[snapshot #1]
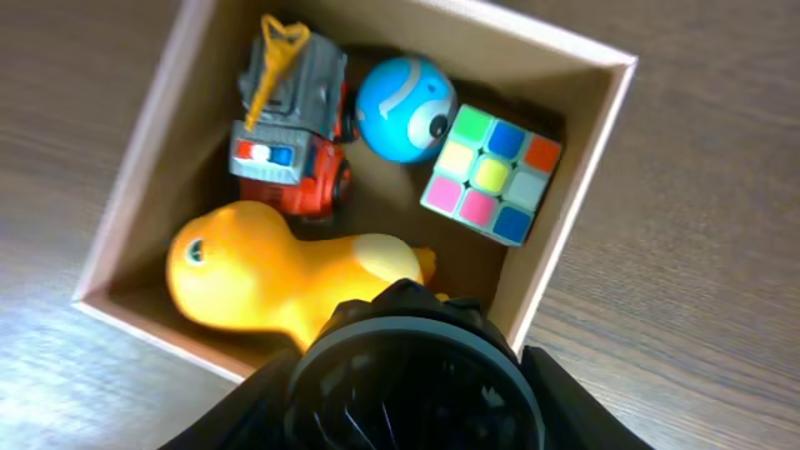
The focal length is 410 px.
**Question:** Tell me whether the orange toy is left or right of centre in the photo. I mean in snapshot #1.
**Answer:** left

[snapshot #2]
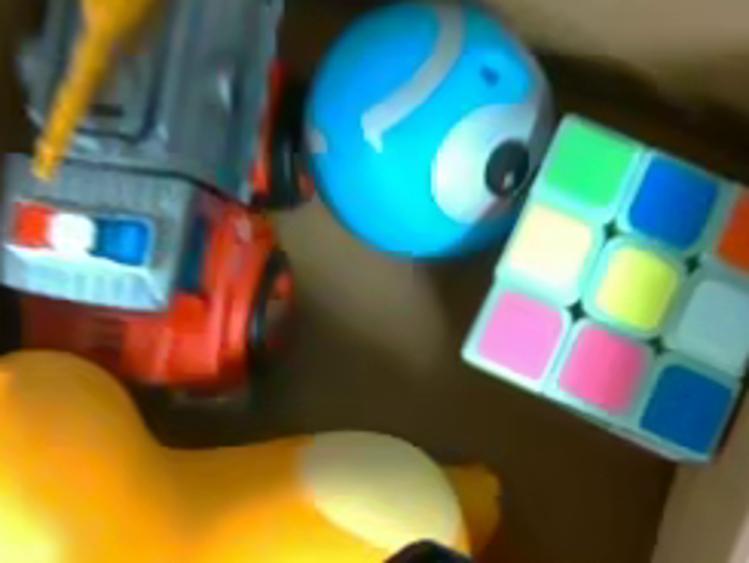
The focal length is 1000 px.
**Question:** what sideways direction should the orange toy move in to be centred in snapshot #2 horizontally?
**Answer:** right

